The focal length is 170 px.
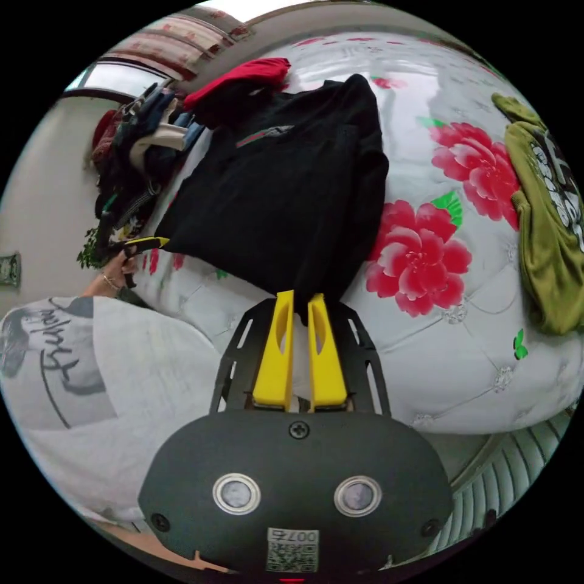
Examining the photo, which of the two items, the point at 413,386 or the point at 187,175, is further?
the point at 187,175

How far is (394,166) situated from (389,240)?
124 millimetres

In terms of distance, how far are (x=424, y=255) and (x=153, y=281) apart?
0.847 m

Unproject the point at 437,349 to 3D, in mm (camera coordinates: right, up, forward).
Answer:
(174, -62, 155)

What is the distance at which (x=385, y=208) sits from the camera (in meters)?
0.193

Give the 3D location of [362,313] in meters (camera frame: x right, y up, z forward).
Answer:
(0.089, -0.020, 0.204)

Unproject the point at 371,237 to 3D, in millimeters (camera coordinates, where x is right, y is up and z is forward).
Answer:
(101, 76, 195)

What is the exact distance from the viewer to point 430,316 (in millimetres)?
164

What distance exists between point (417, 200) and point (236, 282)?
1.064ft

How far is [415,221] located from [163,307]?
69.6 centimetres

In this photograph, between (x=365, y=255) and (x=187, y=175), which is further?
(x=187, y=175)

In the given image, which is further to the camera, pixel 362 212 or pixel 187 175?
pixel 187 175

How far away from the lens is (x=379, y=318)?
193 millimetres

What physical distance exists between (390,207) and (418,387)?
237 mm

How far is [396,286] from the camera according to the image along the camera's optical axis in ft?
0.610

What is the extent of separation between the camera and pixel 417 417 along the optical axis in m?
0.160

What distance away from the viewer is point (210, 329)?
1.130 ft

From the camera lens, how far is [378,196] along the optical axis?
0.182m

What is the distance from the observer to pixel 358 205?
7.37 inches

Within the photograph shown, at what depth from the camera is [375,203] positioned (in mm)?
184

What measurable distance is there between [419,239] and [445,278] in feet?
0.193
